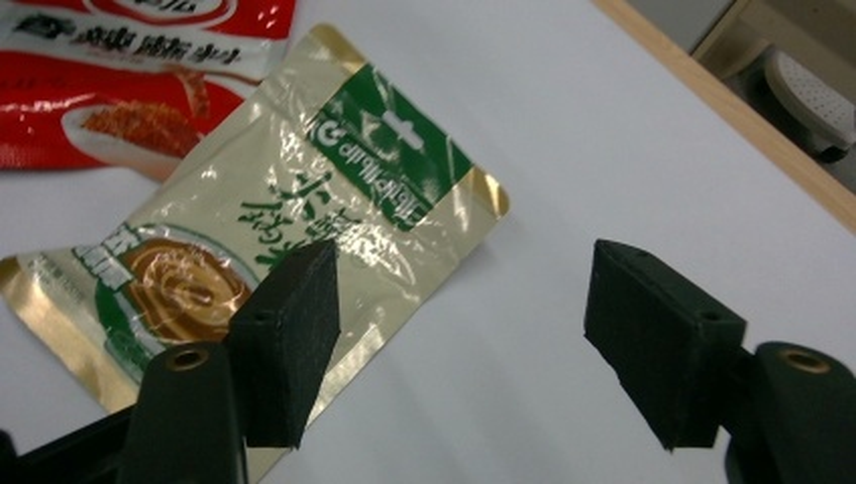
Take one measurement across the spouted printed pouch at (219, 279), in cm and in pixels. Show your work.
Physical span: about 17.5 cm
Edge pixels: (98, 398), (407, 99)
Span in pixels = sqrt((407 - 98)^2 + (398 - 99)^2) = 430 px
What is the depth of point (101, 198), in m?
0.197
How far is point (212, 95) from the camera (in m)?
0.219
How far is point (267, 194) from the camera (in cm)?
19.6
